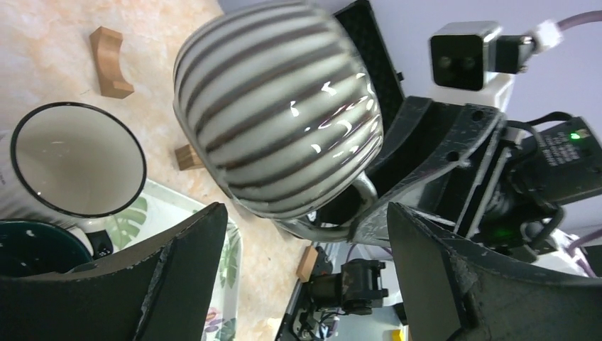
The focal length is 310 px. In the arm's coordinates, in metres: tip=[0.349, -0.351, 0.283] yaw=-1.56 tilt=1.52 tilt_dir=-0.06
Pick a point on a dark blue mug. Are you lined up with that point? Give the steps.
Dark blue mug: at (40, 249)
Going straight down, the gripper lands at: (62, 288)
Error right in the picture ≈ -0.045 m
Error up in the picture ≈ 0.008 m
Picture right, in the arm's axes = (cos(yaw), sin(yaw)) = (cos(-1.56), sin(-1.56)) = (0.011, -1.000)
Picture up, in the arm's axes = (-sin(yaw), cos(yaw)) = (1.000, 0.011)
Move = error right × picture right + error up × picture up = -0.045 × (0.011, -1.000) + 0.008 × (1.000, 0.011) = (0.008, 0.045) m
New position = tip + move = (0.349, -0.351) + (0.008, 0.045) = (0.357, -0.306) m
Length of the move = √(0.008² + 0.045²) = 0.046 m
Lined up (within 0.02 m)? 0.046 ≥ 0.02, so no
